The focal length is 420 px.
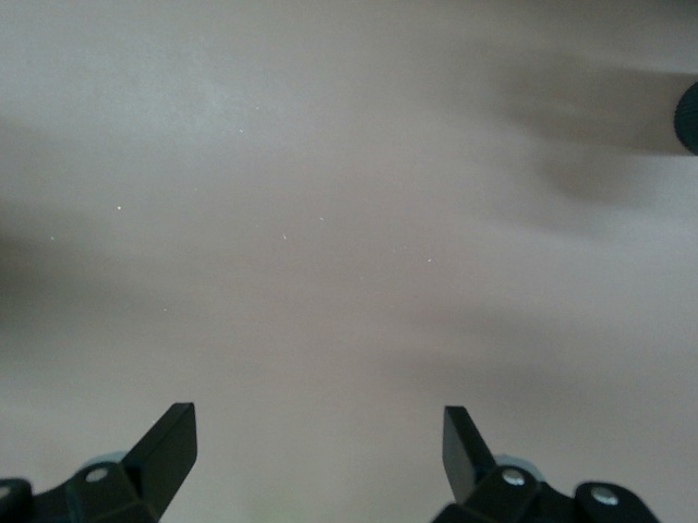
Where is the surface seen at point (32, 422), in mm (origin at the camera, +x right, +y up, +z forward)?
(-468, -233, 612)

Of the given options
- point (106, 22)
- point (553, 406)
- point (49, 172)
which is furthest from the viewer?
point (553, 406)

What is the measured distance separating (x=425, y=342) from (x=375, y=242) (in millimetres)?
155

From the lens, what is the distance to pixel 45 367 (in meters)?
0.597

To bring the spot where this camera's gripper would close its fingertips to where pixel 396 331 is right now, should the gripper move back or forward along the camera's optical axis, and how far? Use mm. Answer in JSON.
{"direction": "forward", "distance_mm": 414}

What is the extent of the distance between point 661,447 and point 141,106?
2.797ft

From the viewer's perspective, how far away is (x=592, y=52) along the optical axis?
1.671 feet

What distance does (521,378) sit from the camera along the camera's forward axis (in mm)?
586

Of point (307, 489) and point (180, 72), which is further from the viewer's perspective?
point (307, 489)

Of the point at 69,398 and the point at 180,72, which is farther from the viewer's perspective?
the point at 69,398

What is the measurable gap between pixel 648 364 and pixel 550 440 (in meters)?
0.172

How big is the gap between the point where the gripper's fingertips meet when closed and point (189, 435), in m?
0.049

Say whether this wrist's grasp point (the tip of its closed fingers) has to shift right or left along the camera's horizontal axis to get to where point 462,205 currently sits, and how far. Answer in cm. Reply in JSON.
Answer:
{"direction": "right", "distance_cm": 15.5}

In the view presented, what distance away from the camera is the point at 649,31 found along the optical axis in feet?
1.653

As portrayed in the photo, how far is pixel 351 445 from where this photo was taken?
60.9cm

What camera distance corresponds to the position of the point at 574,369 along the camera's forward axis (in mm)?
582

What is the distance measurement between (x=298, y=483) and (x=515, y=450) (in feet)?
1.054

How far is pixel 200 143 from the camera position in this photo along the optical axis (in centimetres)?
53.8

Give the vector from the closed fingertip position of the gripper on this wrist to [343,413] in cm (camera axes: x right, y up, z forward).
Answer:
(-0.2, -15.5, 43.7)

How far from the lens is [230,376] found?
59.4cm

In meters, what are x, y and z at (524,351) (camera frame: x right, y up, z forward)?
(0.237, -0.122, 0.579)

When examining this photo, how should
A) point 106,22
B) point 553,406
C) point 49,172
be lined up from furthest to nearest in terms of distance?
point 553,406 → point 49,172 → point 106,22

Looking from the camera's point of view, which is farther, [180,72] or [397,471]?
[397,471]

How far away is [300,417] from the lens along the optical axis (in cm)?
60.3

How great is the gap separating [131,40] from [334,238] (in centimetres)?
35.0

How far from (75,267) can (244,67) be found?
1.155 ft

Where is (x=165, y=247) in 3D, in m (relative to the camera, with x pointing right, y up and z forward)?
(-0.250, 0.021, 0.563)
